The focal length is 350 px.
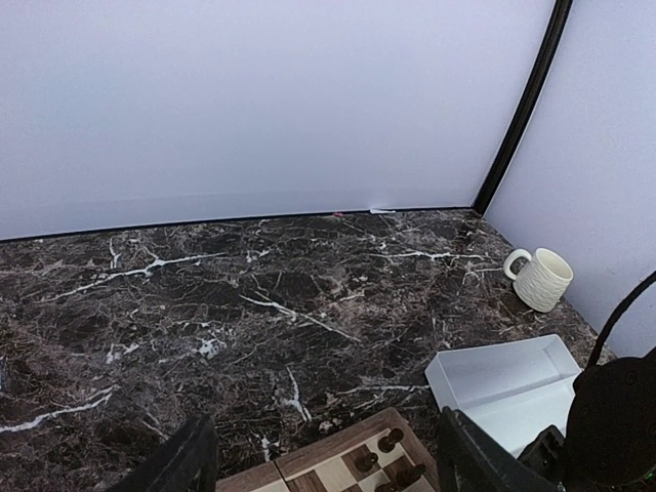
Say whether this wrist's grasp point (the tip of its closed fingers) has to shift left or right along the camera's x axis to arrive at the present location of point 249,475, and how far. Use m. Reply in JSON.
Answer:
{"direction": "left", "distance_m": 0.063}

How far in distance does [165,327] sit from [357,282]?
287 millimetres

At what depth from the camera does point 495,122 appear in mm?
741

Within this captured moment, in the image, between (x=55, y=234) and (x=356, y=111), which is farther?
(x=356, y=111)

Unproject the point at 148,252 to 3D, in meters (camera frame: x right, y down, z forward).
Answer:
(-0.255, 0.008, 0.482)

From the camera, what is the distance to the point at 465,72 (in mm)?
616

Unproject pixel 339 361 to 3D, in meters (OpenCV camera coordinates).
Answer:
(0.025, 0.138, 0.413)

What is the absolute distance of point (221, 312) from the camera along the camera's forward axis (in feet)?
1.419

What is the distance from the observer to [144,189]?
1.685ft

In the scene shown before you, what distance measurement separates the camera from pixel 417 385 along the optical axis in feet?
1.322

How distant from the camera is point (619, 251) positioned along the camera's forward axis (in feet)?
1.867

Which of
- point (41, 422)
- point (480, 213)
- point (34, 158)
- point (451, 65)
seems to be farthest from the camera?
point (480, 213)

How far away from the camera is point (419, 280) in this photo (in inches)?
22.57

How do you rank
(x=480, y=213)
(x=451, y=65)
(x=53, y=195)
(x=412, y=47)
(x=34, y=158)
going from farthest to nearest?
(x=480, y=213) → (x=451, y=65) → (x=412, y=47) → (x=53, y=195) → (x=34, y=158)

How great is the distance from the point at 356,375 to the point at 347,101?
43.5 cm

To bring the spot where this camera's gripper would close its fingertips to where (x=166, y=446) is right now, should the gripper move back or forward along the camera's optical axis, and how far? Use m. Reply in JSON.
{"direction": "back", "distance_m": 0.022}

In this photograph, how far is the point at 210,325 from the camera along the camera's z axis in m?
0.412

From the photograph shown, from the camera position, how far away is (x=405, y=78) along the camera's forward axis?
0.577 meters

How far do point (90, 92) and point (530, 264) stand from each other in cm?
77.9

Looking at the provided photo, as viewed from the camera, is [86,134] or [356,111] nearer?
[86,134]

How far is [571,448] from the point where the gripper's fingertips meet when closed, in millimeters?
120

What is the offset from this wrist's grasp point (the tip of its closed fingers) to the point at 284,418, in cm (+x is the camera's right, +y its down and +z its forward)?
(-3.9, 12.5, 24.5)

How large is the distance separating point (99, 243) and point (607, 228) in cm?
98.1

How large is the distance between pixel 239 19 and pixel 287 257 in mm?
364

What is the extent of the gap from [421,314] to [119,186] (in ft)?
1.676

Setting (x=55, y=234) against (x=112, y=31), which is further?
(x=55, y=234)

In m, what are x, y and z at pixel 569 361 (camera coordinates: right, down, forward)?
(0.397, 0.181, 0.441)
